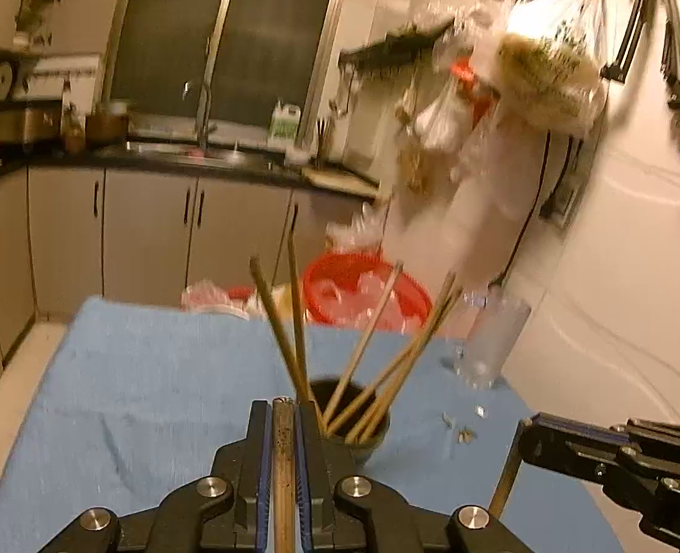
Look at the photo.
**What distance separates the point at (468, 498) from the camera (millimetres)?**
~358 millimetres

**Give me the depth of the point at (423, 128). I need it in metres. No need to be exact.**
~1.00 metres

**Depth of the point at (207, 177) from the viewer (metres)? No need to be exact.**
~1.32 metres

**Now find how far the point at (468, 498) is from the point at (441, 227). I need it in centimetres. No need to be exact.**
~84 centimetres

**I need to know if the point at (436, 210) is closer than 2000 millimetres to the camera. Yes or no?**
yes

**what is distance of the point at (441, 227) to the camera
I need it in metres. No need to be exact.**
~1.09 metres

